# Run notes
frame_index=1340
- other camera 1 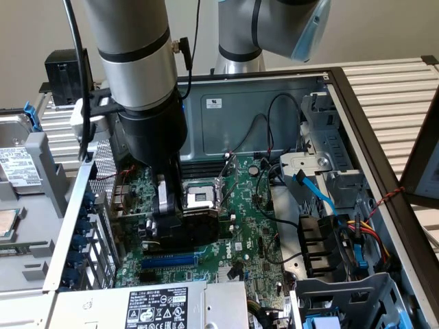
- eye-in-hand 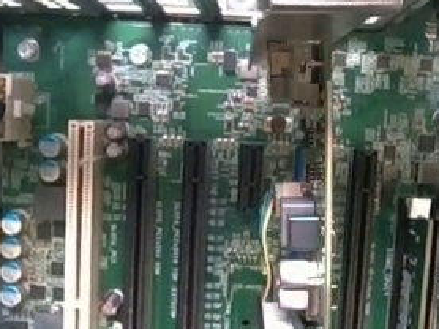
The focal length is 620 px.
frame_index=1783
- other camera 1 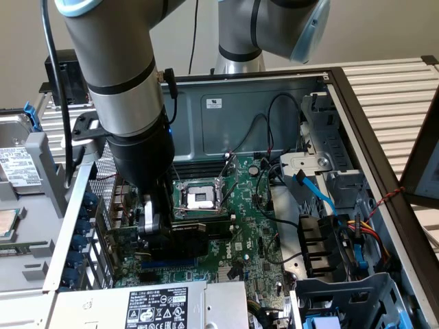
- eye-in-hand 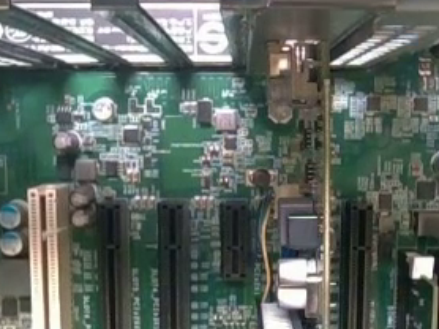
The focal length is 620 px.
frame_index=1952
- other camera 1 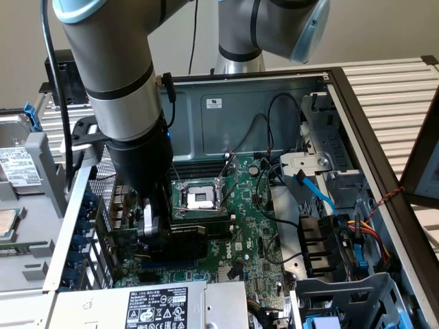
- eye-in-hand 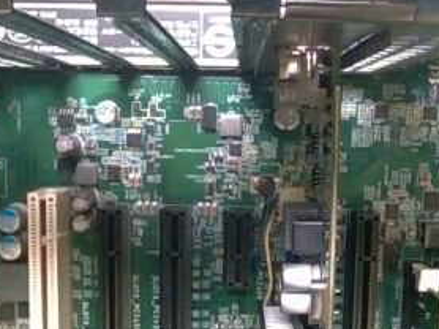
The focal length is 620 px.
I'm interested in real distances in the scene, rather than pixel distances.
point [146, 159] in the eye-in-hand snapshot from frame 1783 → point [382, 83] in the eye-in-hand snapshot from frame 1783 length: 8 centimeters
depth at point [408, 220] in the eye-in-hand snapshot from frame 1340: 23 centimeters
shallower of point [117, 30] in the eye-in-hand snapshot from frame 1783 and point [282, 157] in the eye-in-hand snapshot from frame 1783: point [117, 30] in the eye-in-hand snapshot from frame 1783
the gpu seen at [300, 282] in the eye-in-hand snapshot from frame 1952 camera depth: 15 centimeters
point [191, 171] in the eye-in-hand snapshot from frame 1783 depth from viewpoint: 21 centimeters
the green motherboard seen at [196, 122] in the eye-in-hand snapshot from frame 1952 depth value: 20 centimeters
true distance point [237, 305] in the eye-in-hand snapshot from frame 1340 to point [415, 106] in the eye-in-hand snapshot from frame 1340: 10 centimeters
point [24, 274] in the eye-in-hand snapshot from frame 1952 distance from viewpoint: 21 centimeters
